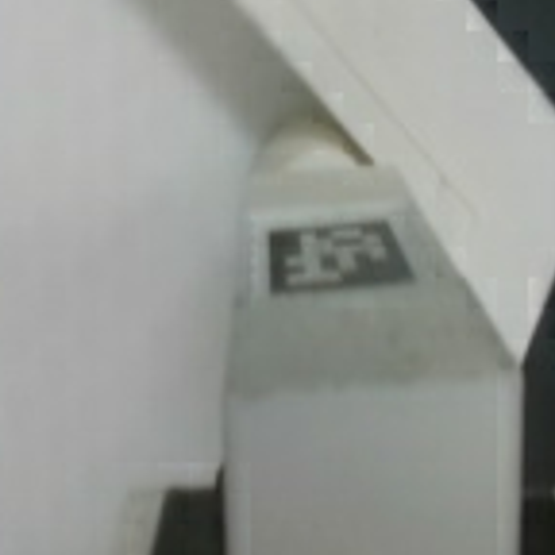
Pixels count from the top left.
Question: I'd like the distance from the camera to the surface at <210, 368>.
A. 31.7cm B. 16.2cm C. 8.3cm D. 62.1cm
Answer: B

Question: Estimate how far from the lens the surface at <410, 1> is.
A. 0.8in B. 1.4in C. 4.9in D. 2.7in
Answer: C

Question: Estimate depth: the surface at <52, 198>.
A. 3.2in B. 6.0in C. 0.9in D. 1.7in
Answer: B

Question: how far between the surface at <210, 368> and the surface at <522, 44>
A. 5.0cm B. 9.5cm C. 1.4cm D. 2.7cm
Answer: B

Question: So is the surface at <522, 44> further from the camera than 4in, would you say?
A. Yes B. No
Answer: A

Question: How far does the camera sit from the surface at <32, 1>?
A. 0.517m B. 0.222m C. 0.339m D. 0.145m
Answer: D

